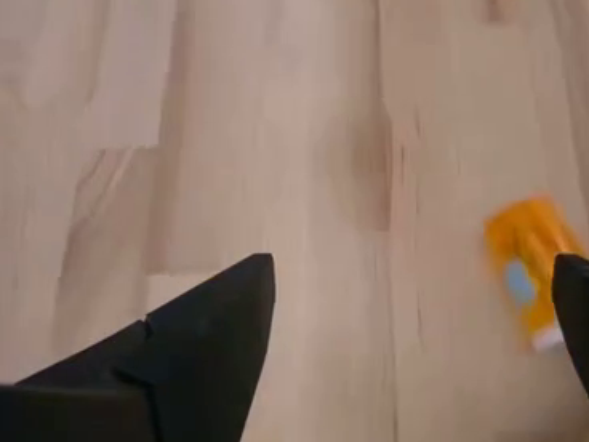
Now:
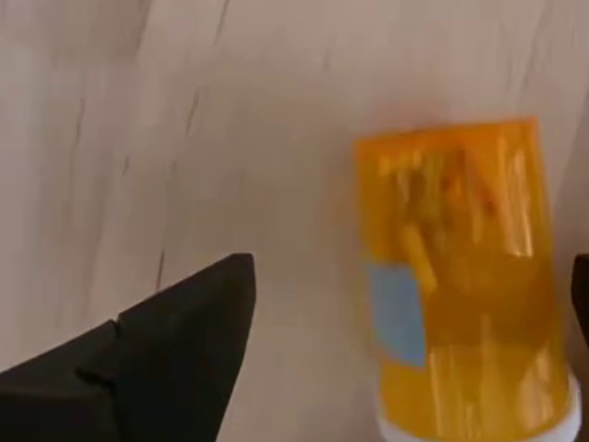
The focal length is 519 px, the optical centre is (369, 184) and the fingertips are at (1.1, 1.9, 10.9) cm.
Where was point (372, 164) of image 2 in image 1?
[493, 235]
